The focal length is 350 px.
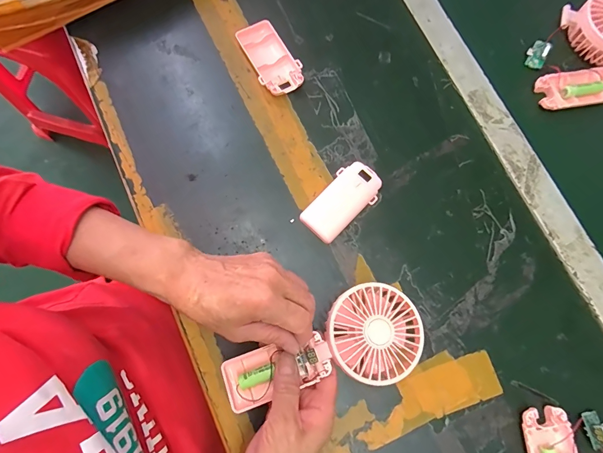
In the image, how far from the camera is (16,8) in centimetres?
35.0

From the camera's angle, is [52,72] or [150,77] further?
[52,72]

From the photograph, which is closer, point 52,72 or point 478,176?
point 478,176

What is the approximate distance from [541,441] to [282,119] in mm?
424

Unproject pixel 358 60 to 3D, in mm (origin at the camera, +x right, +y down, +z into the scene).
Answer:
(69, -202, 425)

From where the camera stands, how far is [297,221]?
0.378 m

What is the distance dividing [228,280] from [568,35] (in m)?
0.504

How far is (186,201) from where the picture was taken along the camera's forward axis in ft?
1.230

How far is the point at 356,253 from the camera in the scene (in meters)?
0.375

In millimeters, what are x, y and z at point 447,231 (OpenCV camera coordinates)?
(162, 6, 387)

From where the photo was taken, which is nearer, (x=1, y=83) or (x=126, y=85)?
(x=126, y=85)

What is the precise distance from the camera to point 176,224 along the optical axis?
1.210 feet

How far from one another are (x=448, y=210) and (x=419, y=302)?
10.9 cm

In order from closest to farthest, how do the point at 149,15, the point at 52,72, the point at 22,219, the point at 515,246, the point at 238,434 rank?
1. the point at 22,219
2. the point at 238,434
3. the point at 515,246
4. the point at 149,15
5. the point at 52,72

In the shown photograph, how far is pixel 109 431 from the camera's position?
23.8 centimetres

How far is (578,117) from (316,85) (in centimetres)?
81.6

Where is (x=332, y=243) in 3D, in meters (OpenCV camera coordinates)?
(0.034, 0.019, 0.376)

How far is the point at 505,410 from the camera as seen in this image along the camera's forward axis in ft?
1.141

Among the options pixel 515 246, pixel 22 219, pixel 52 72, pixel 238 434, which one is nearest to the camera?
pixel 22 219

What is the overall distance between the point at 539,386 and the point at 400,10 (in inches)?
18.05

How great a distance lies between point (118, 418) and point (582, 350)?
442 mm

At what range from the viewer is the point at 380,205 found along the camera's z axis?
0.387m

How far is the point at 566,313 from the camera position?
37.2 cm
